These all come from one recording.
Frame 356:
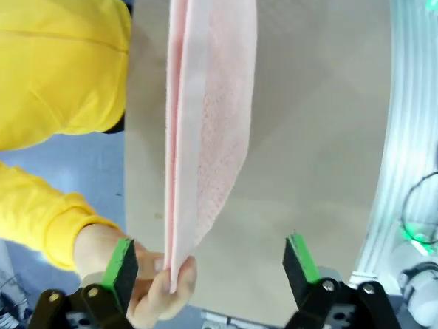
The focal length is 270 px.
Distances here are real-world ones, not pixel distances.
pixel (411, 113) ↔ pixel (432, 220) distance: 31 centimeters.
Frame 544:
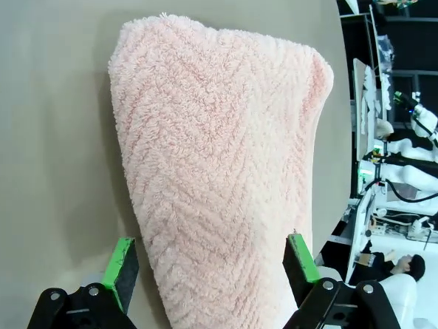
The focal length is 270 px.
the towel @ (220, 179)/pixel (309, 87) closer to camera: The towel @ (220, 179).
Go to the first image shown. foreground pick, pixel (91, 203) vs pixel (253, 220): Pixel (253, 220).
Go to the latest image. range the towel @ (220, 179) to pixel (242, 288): 7 centimeters.
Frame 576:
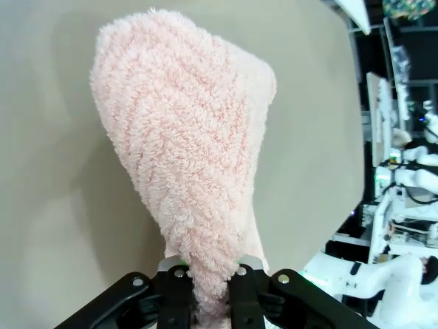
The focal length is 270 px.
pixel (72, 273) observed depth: 19 centimeters.
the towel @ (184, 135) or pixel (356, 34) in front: The towel @ (184, 135).
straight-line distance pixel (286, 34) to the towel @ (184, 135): 41 centimeters.
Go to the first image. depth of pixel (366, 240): 66 centimeters.
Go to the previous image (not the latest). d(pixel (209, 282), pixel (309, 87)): 16 centimeters.
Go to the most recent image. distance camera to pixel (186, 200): 10 centimeters.
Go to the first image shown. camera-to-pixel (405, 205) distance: 61 centimeters.
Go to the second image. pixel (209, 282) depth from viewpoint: 14 centimeters.
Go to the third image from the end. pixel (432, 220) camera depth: 58 centimeters.
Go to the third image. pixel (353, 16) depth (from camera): 88 centimeters.
